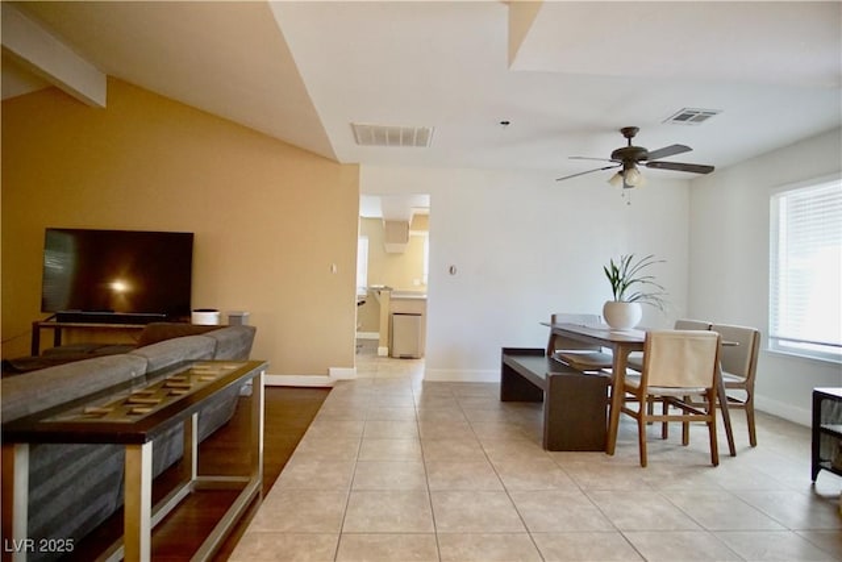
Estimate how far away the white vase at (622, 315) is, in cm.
337.3
